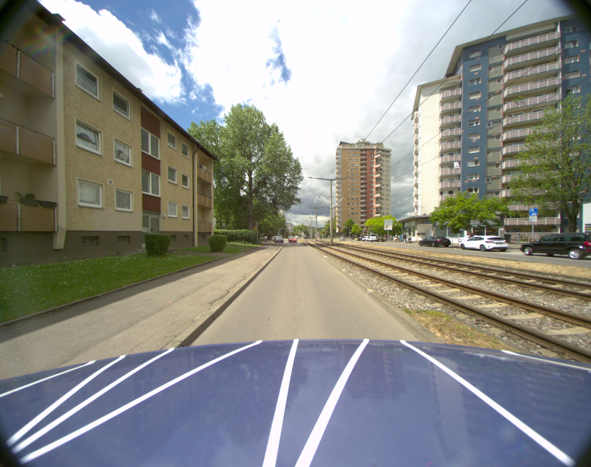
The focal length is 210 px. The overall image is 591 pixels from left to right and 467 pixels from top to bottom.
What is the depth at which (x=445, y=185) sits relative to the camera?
147ft

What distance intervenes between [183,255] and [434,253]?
767 inches

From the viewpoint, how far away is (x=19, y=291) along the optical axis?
5040mm

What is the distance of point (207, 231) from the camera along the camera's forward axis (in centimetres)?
2228

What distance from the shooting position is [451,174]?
44.3 meters

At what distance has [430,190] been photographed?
154 feet

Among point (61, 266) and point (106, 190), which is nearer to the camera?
point (61, 266)

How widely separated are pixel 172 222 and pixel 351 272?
48.0 feet

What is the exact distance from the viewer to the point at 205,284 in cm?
662

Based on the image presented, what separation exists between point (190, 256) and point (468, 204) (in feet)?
87.7

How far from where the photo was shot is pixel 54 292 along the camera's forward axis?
16.4 ft

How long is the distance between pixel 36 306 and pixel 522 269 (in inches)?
644

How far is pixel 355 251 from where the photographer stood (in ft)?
72.3

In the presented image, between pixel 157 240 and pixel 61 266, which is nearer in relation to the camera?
pixel 61 266

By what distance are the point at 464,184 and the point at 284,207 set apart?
125 feet

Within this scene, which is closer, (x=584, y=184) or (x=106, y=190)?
(x=106, y=190)

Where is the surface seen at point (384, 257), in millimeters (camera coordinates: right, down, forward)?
(6536, 1614, 15405)

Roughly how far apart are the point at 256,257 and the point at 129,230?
304 inches

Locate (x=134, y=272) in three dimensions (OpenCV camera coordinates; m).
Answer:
(-6.02, 1.37, 7.70)

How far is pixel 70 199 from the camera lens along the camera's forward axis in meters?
9.32

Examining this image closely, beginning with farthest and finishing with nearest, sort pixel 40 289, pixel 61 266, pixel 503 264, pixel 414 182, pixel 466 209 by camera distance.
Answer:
pixel 414 182 > pixel 466 209 > pixel 503 264 > pixel 61 266 > pixel 40 289

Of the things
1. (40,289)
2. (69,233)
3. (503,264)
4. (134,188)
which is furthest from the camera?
(134,188)

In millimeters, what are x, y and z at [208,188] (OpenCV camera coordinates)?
(-9980, -5404, 23441)
